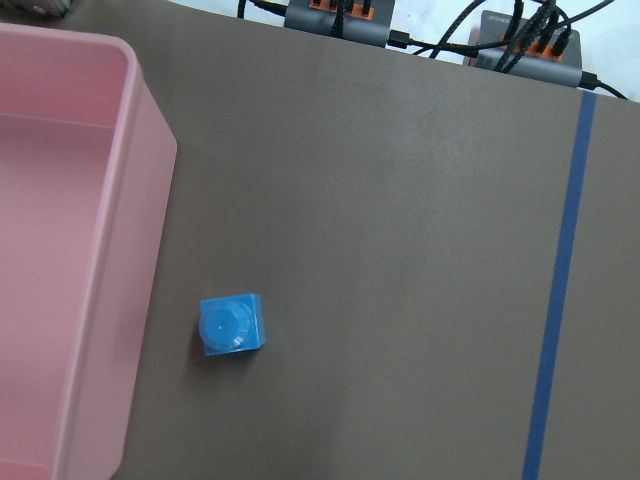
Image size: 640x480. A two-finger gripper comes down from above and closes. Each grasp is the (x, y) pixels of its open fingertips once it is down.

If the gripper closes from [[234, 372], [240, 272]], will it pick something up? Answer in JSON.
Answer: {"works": true}

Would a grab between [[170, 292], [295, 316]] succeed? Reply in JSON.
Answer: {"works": false, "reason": "blocked"}

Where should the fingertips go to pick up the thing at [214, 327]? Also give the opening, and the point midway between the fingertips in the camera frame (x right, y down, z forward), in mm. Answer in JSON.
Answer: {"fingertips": [[188, 330], [277, 317]], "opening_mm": 53, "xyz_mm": [-52, 51, 273]}

